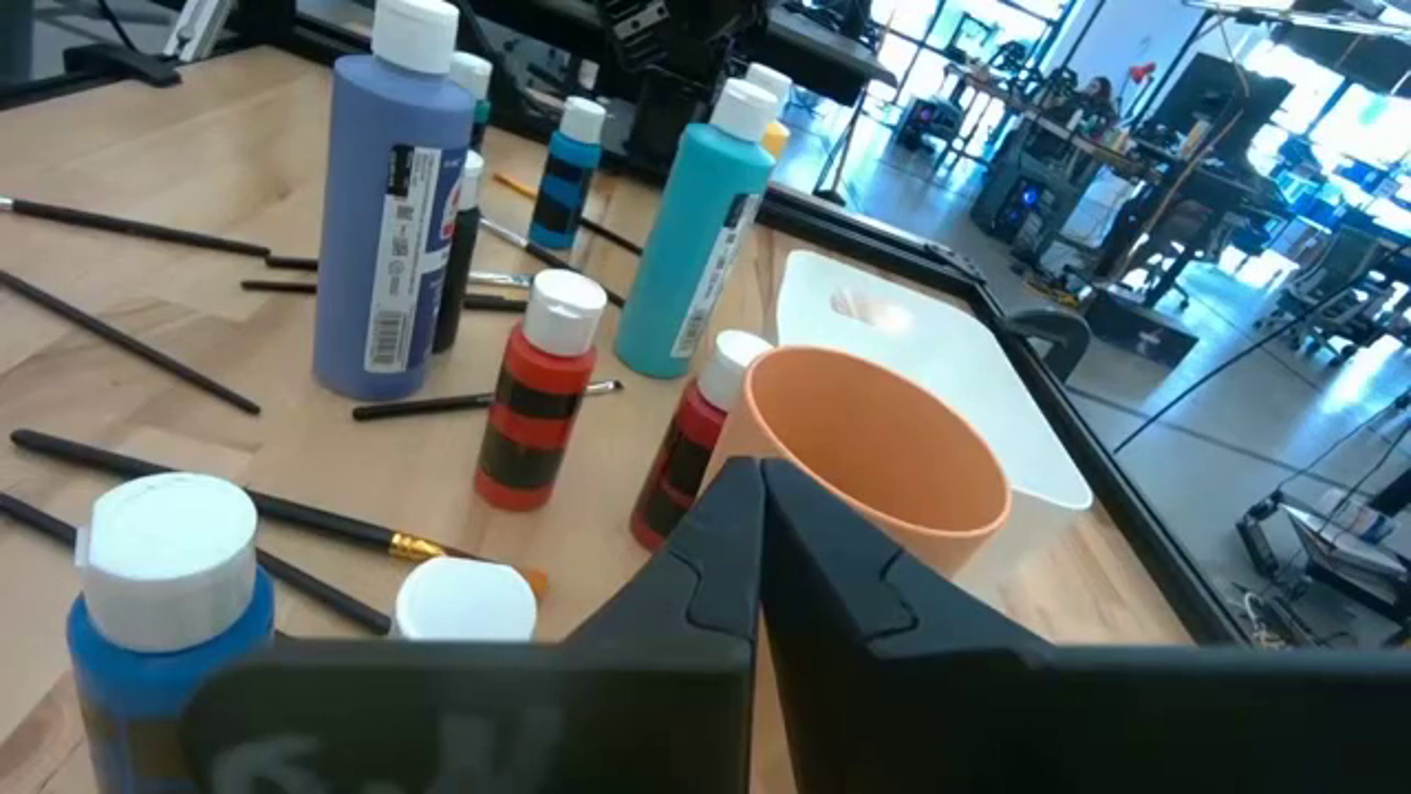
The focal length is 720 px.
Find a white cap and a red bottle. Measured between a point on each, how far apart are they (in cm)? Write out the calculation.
White cap: pixel (164, 552), depth: about 12.5 cm
Red bottle: pixel (552, 356), depth: about 26.0 cm
Offset across the image: about 6.0 cm
Depth offset = 26.0 - 12.5 = 13.5 cm
Total distance = sqrt(offset across the image^2 + depth offset^2) = sqrt(6.0^2 + 13.5^2) = 14.8 cm
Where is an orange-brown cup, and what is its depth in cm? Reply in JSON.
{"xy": [830, 415], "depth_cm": 21.7}
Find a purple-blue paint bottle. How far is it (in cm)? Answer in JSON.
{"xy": [404, 111], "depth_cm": 25.1}
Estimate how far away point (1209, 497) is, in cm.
279.3
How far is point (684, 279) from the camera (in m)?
0.38
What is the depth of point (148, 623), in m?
0.12
